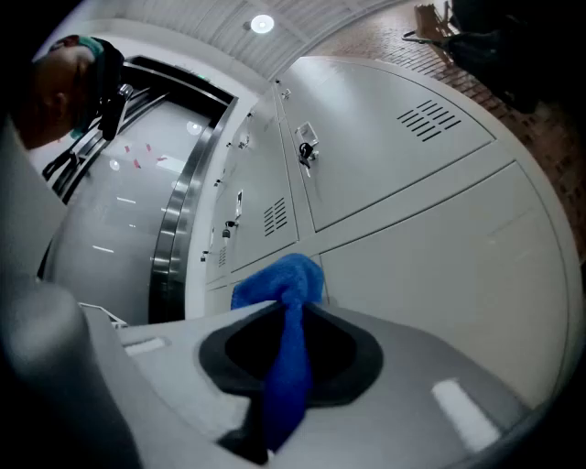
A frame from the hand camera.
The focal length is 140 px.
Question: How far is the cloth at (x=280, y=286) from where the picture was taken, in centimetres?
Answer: ~11 centimetres.

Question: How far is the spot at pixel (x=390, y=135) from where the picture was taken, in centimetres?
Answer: ~14 centimetres.

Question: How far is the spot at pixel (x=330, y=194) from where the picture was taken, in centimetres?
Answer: ~19 centimetres.

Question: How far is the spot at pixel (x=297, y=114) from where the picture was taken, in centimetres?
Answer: ~33 centimetres.

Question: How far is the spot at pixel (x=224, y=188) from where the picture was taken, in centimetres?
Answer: ~66 centimetres.

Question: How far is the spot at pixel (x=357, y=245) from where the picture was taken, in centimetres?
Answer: ~15 centimetres.

